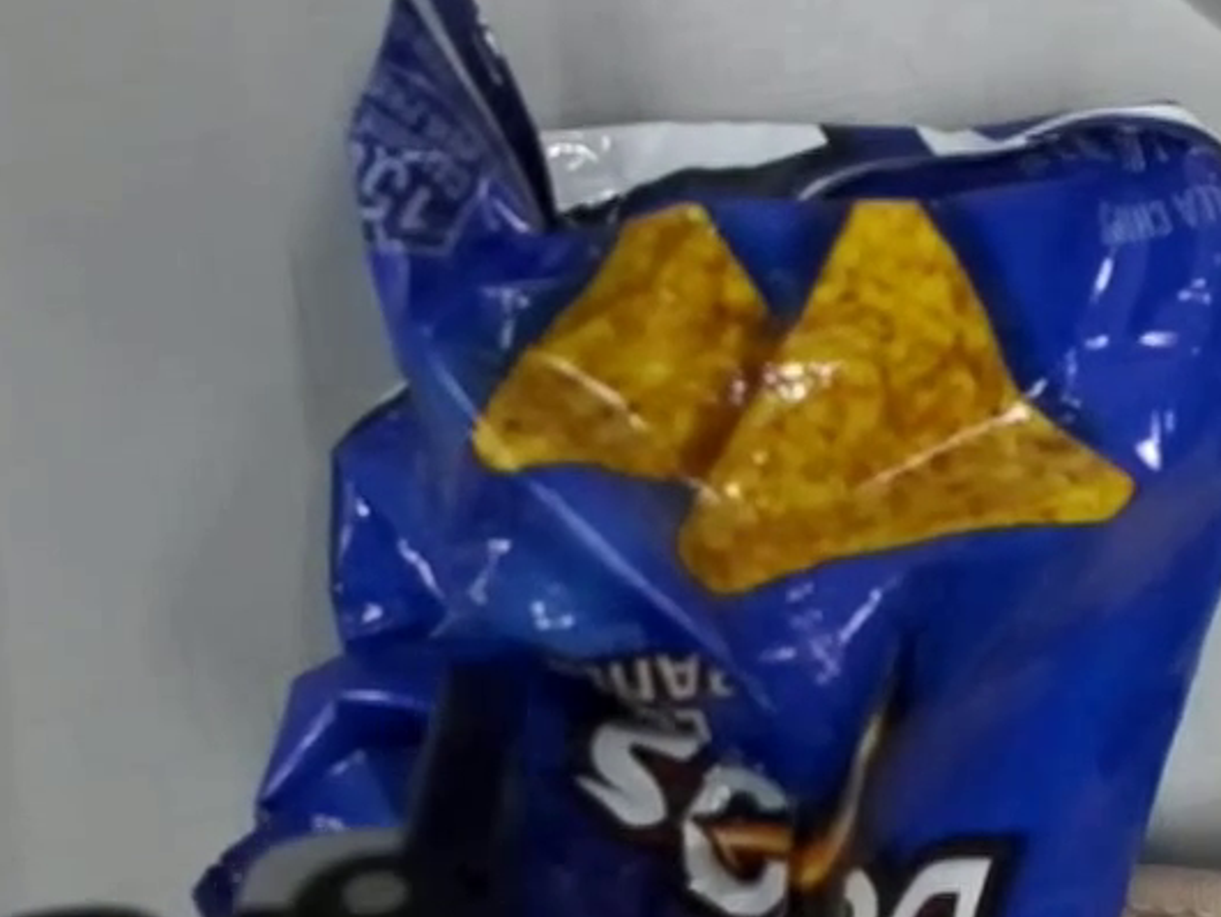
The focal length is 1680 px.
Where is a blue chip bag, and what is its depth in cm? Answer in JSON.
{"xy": [795, 473], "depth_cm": 15.9}
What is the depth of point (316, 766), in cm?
17.2
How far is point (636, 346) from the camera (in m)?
0.160
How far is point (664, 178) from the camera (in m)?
0.192
